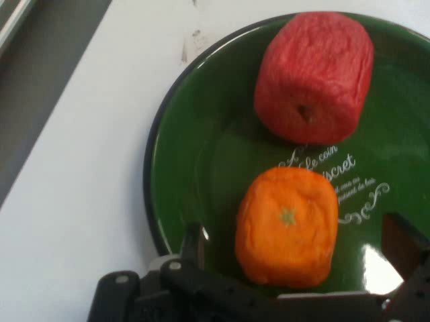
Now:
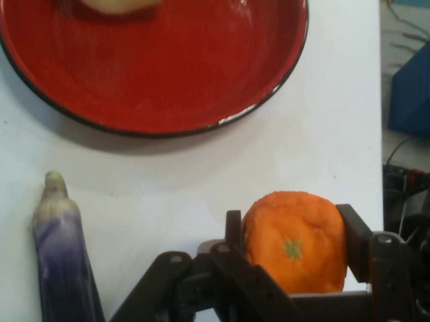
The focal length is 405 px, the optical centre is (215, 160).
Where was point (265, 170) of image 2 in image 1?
out of view
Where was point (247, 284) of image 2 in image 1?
on the gripper
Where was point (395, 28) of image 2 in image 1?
out of view
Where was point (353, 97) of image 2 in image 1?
out of view
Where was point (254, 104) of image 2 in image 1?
out of view
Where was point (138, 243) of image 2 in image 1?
out of view
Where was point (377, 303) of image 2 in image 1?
on the gripper
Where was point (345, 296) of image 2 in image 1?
on the gripper
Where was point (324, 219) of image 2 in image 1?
moved
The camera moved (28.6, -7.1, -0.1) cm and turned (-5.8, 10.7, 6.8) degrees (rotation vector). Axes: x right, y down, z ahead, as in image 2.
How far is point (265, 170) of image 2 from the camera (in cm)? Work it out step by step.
Match in image 1: out of view, so can't triangulate
Estimated depth ≈ 32.6 cm
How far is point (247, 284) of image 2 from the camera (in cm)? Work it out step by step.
Match in image 1: it moves with the camera, so can't triangulate
Estimated depth ≈ 10.7 cm
